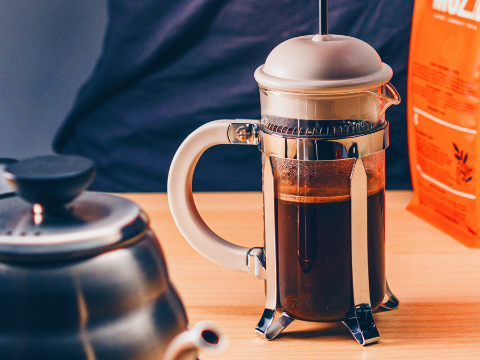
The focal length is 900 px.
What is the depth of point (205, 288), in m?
0.567
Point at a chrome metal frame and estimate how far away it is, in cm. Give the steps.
Pixel: (358, 221)
Endpoints: (301, 138), (360, 344)
Span in pixels = sqrt((360 - 301)**2 + (344 - 138)**2) = 214 px
Physical span ~ 12.0 cm
Depth = focal length * physical span / span in pixels = 900 * 12.0 / 214 = 50.5 cm
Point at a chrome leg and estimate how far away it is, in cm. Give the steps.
Pixel: (359, 261)
Endpoints: (357, 159), (362, 344)
Span in pixels = sqrt((362 - 357)**2 + (344 - 159)**2) = 185 px
Physical span ~ 10.4 cm
Depth = focal length * physical span / span in pixels = 900 * 10.4 / 185 = 50.6 cm
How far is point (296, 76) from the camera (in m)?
0.472
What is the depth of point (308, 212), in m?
0.490
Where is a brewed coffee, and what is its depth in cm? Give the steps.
Pixel: (324, 254)
Endpoints: (314, 321), (333, 197)
Span in pixels = sqrt((333 - 314)**2 + (321 - 197)**2) = 125 px
Physical span ~ 7.0 cm
Depth = focal length * physical span / span in pixels = 900 * 7.0 / 125 = 50.4 cm
